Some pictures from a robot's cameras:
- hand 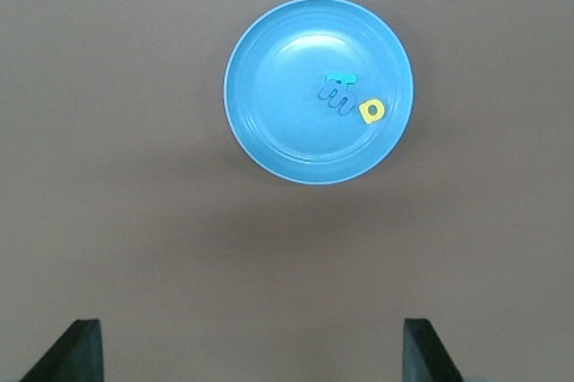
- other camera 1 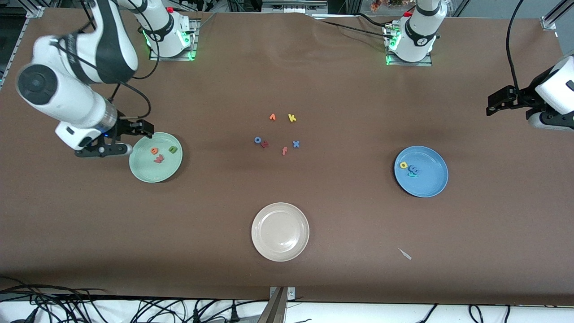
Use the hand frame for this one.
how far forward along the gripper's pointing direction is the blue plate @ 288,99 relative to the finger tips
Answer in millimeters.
395
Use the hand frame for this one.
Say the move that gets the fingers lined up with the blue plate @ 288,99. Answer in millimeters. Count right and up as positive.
+12, +69
